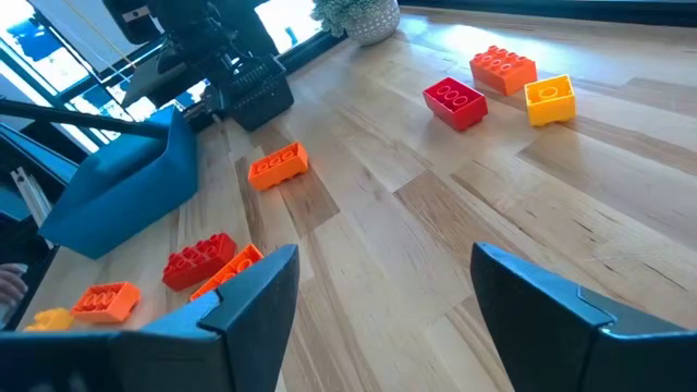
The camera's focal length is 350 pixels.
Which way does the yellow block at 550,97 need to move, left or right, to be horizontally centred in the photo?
left

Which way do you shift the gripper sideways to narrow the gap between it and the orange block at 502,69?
right

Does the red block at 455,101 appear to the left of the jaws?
no

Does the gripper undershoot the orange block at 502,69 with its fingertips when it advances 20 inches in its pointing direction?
no

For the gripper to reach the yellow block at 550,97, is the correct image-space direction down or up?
up

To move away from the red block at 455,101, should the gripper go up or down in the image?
down

